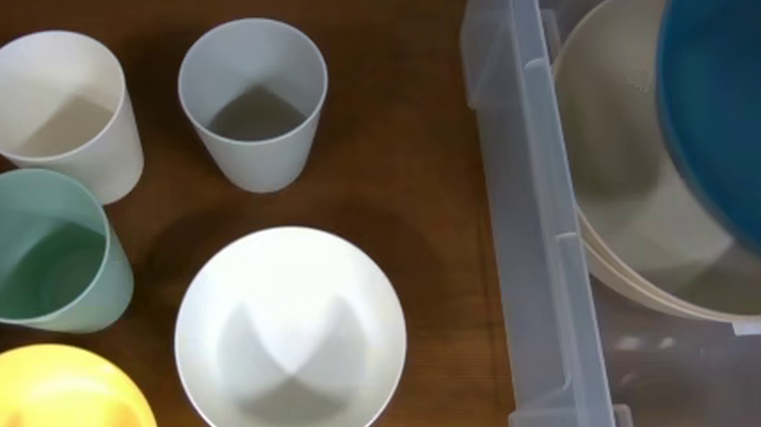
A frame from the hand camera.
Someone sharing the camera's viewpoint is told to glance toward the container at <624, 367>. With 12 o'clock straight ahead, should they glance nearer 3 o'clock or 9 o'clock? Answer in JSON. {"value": "3 o'clock"}
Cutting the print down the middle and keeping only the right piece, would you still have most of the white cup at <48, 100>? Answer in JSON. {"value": "no"}
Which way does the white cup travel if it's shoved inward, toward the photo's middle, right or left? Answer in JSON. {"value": "right"}
